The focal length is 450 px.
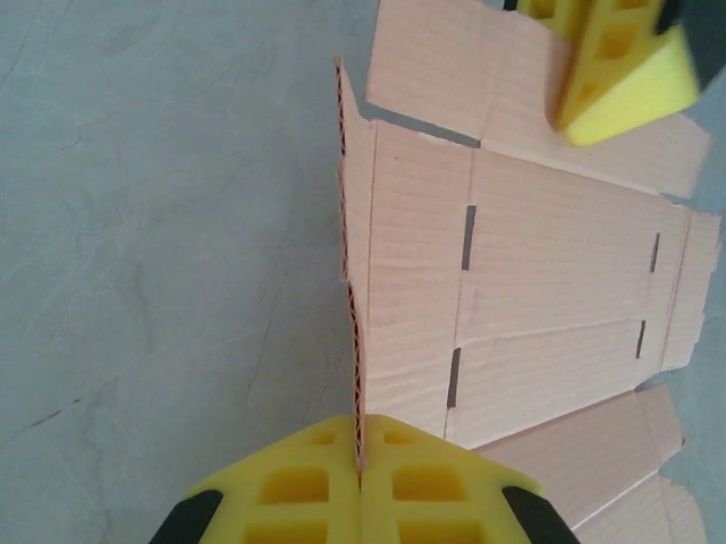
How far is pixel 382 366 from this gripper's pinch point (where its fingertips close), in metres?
0.03

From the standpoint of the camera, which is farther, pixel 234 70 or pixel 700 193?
pixel 700 193

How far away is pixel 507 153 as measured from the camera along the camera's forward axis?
5.60 inches

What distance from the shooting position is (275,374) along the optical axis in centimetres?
20.0

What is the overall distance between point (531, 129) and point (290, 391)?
0.14 metres

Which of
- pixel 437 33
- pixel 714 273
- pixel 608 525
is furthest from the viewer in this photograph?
pixel 714 273

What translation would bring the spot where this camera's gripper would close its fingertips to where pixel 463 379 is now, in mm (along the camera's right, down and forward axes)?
(34, -1, 52)

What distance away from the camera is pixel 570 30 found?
144mm

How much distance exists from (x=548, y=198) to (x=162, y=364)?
16.6 centimetres

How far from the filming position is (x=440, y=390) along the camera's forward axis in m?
0.14

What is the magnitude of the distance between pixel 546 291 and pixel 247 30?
225 millimetres

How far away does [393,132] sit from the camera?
115 millimetres

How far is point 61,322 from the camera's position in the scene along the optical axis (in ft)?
0.59

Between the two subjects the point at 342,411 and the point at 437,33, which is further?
the point at 342,411

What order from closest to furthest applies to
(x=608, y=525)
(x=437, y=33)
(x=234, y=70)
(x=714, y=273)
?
1. (x=437, y=33)
2. (x=608, y=525)
3. (x=234, y=70)
4. (x=714, y=273)

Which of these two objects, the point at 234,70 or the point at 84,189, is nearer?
the point at 84,189

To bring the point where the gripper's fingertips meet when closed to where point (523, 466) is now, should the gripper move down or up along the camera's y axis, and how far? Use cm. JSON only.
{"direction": "down", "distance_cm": 3.8}

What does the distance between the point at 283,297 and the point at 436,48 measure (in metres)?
0.13

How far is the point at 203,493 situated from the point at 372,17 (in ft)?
1.04

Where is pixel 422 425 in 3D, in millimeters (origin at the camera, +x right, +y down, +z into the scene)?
(20, 46, 135)

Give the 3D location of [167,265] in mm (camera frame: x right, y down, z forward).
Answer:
(-86, -3, 201)

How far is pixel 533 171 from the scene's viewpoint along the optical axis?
15.2 cm

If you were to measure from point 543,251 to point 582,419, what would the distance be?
3.47 inches

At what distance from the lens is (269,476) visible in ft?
0.23

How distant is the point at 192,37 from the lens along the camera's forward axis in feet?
0.81

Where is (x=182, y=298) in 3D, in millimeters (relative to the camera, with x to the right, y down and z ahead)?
(-78, 11, 198)

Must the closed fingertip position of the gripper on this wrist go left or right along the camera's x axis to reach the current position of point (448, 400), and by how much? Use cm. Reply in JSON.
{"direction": "right", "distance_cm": 2.9}
